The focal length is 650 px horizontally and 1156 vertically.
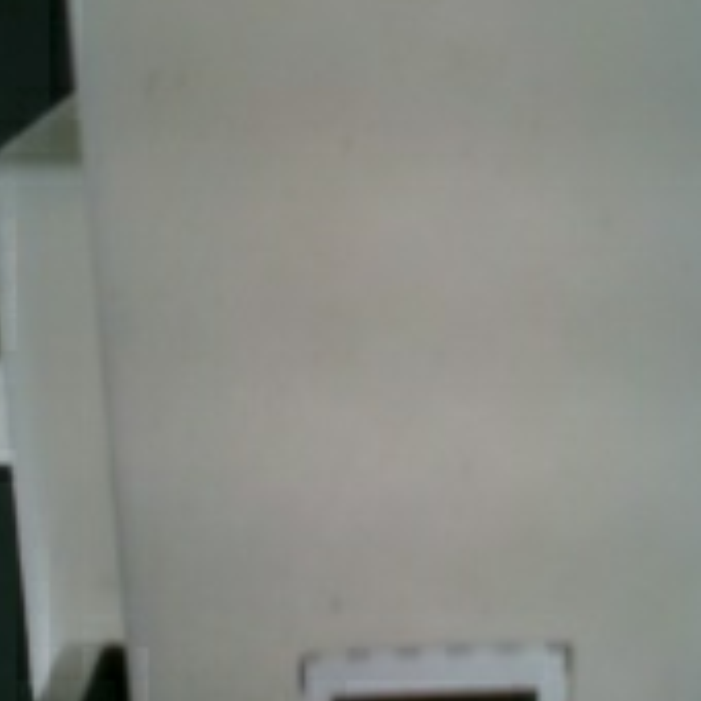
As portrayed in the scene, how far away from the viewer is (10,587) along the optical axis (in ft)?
0.835

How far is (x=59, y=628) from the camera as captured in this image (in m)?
0.105

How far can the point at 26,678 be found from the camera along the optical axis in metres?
0.262

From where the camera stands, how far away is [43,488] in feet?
0.332

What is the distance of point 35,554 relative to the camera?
103 millimetres

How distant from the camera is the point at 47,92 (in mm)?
223

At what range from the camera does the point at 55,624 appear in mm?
105

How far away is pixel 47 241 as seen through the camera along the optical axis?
94 millimetres
